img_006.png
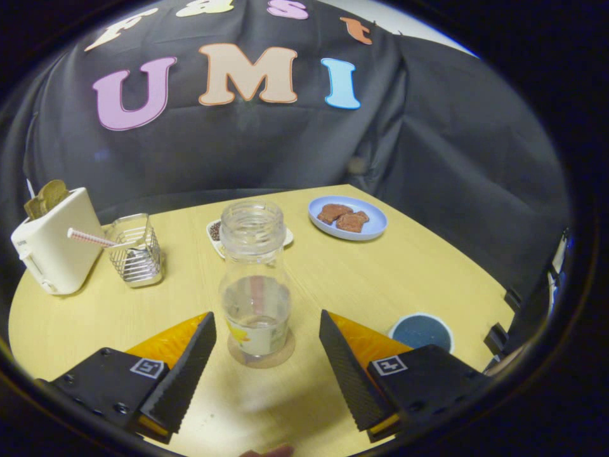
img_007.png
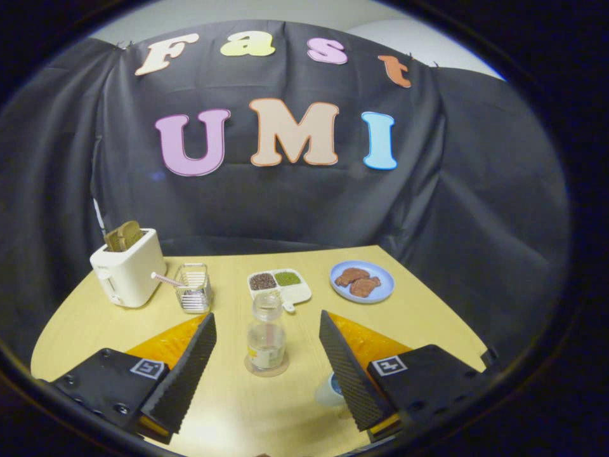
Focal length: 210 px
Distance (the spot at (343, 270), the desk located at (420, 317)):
12 inches.
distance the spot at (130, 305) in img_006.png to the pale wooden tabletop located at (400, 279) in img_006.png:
18 inches.
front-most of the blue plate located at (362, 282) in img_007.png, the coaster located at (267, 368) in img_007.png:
The coaster.
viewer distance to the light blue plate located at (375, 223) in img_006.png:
20 inches.
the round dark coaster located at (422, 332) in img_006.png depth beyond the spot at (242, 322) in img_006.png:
1 inch.
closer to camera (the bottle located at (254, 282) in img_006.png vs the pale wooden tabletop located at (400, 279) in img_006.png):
The bottle.
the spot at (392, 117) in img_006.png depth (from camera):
33 inches.
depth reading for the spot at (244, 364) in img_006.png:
7 inches.
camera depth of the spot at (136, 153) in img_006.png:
18 inches.
